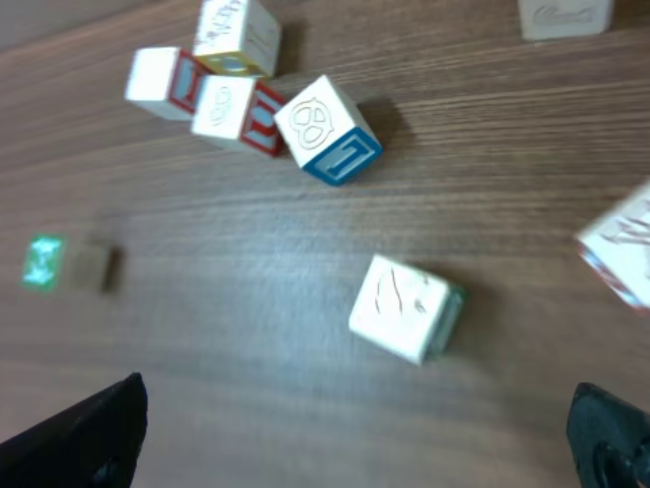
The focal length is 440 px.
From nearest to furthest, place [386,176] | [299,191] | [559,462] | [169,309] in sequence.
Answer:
1. [559,462]
2. [386,176]
3. [299,191]
4. [169,309]

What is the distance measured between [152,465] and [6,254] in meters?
0.199

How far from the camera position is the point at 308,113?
0.183 m

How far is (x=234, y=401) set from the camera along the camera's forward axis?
0.709ft

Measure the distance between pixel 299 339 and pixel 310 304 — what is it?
0.056 feet

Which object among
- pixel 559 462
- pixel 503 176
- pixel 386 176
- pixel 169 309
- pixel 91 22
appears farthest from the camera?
pixel 91 22

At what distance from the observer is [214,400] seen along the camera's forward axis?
222 mm

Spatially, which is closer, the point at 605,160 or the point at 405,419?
the point at 605,160

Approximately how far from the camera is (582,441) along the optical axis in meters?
0.086

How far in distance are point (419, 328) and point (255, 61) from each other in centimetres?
15.4

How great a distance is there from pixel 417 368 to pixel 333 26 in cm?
17.1

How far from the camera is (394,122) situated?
0.198m

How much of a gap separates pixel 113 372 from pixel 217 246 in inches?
3.90

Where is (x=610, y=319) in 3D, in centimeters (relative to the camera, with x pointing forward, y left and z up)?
(14.7, -10.0, -2.6)

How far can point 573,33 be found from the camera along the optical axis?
6.43 inches

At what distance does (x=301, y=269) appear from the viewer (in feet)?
0.688

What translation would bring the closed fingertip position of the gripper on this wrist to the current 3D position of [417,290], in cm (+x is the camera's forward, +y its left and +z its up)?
(5.6, -2.5, 1.8)

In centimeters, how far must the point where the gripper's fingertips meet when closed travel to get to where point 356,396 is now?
9.8

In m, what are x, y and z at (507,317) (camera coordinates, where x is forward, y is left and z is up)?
(0.163, -0.070, -0.028)

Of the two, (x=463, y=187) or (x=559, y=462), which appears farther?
(x=463, y=187)

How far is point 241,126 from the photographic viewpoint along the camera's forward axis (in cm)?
20.2

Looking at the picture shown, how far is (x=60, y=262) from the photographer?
25.2cm

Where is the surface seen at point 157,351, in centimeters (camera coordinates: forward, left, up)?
(24.5, 9.0, -5.8)

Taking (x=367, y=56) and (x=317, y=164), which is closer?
(x=317, y=164)

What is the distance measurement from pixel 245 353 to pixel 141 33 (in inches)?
8.75

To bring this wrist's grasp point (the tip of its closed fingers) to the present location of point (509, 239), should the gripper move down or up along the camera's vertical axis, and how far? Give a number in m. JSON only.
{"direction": "up", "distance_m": 0.036}

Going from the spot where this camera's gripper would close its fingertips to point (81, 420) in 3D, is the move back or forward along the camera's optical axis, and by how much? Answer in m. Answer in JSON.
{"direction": "back", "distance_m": 0.018}
